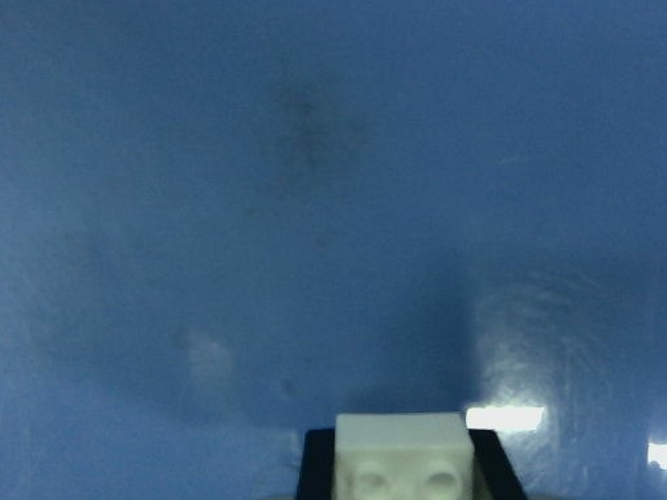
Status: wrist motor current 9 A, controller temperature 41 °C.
Find the distance between point column 20, row 94 and the camera. Round it.
Answer: roughly 6 in
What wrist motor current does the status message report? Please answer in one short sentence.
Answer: The reported wrist motor current is 9 A.
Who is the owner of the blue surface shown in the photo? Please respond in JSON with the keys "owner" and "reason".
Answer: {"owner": null, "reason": "Ownership cannot be determined from the photo."}
What depth would a depth sensor at the camera report for the blocks at column 402, row 479? Round it.
Answer: roughly 6 in
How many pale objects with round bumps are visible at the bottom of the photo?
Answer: Only one
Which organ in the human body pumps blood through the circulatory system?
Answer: The heart
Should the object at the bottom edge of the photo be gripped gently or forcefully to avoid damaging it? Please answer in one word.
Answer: Gently
